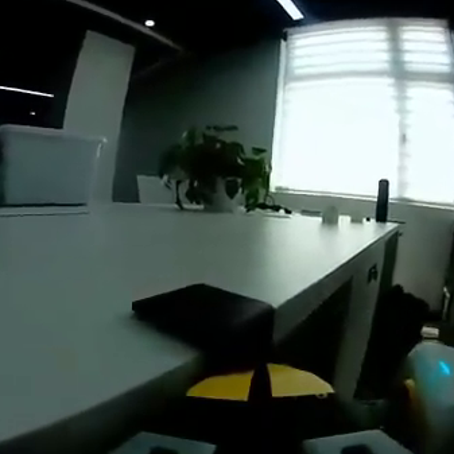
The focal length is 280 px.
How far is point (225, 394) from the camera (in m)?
0.08
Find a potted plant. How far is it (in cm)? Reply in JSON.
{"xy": [213, 166], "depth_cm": 96.4}
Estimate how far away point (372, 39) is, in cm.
209.2
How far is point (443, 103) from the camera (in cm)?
182.8
